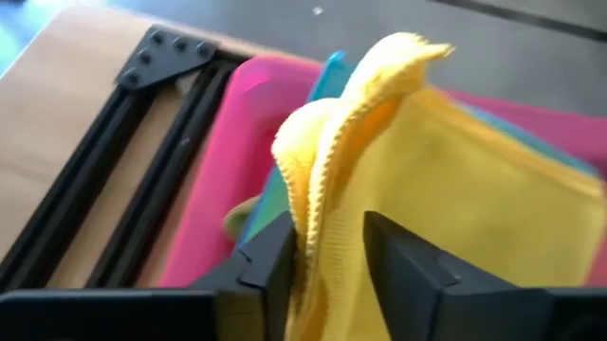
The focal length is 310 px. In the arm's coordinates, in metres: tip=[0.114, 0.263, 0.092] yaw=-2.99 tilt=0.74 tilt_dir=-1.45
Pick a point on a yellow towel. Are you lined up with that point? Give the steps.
Yellow towel: pixel (475, 189)
Spot straight below the gripper: (334, 226)
Gap right in the image ≈ 0.057 m
Gap up in the image ≈ 0.016 m
Image right, in the arm's axes = (cos(yaw), sin(yaw)) = (cos(-2.99), sin(-2.99)) = (-0.989, -0.151)
Image up, in the arm's axes = (-sin(yaw), cos(yaw)) = (0.151, -0.989)
Move = gap right × image right + gap up × image up = 0.057 × (-0.989, -0.151) + 0.016 × (0.151, -0.989) = (-0.054, -0.024) m
Goal = tip + move = (0.114, 0.263) + (-0.054, -0.024) = (0.060, 0.239) m
Distance to move = √((-0.054)² + (-0.024)²) = 0.059 m
Lined up (within 0.02 m)? 0.059 ≥ 0.02, so no
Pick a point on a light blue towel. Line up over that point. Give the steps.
Light blue towel: pixel (326, 70)
Spot straight below the gripper: (334, 226)
Gap right in the image ≈ 0.004 m
Gap up in the image ≈ 0.107 m
Image right, in the arm's axes = (cos(yaw), sin(yaw)) = (cos(-2.99), sin(-2.99)) = (-0.989, -0.151)
Image up, in the arm's axes = (-sin(yaw), cos(yaw)) = (0.151, -0.989)
Move = gap right × image right + gap up × image up = 0.004 × (-0.989, -0.151) + 0.107 × (0.151, -0.989) = (0.012, -0.106) m
Goal = tip + move = (0.114, 0.263) + (0.012, -0.106) = (0.126, 0.157) m
Distance to move = √(0.012² + (-0.106)²) = 0.107 m
Lined up to begin with (within 0.02 m)? 0.107 ≥ 0.02, so no
